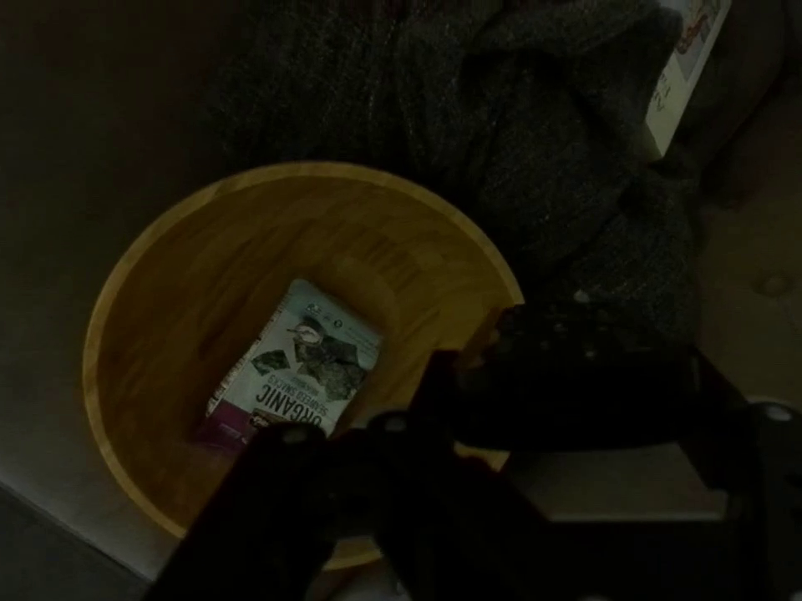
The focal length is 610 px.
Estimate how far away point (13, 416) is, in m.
0.50
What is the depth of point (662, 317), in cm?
44.2
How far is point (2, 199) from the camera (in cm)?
46.1
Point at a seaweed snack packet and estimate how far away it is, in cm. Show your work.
Position in the image: (305, 359)
Opposite edges: (244, 353), (338, 421)
Apparent span = sqrt((338 - 244)**2 + (421 - 353)**2) = 116 px
True span ~ 8.7 cm
Distance from the camera = focal length * true span / apparent span = 610 * 8.7 / 116 = 45.8 cm
